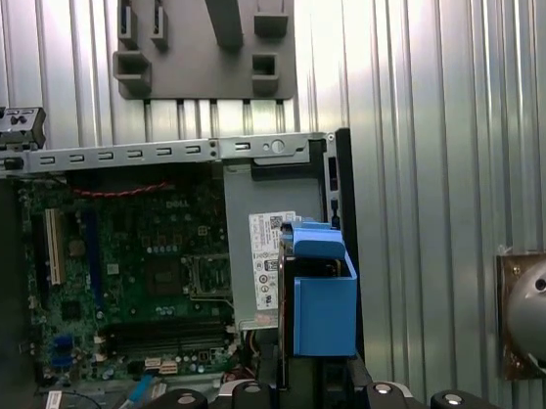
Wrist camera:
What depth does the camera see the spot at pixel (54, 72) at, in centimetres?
Measured from the camera, the spot at pixel (54, 72) is 46.9 cm away.

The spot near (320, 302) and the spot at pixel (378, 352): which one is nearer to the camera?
When the spot near (320, 302) and the spot at pixel (378, 352) are compared by distance to the camera, the closer is the spot near (320, 302).

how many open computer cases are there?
just one

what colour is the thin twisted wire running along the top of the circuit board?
red

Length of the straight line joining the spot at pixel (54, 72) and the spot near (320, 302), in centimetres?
From the spot at pixel (54, 72) to the spot near (320, 302) it is 48.2 cm.

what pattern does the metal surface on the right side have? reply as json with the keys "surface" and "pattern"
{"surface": "metal", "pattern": "long parallel ridges"}

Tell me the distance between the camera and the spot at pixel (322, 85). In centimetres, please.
The image puts the spot at pixel (322, 85) at a depth of 47.1 cm.

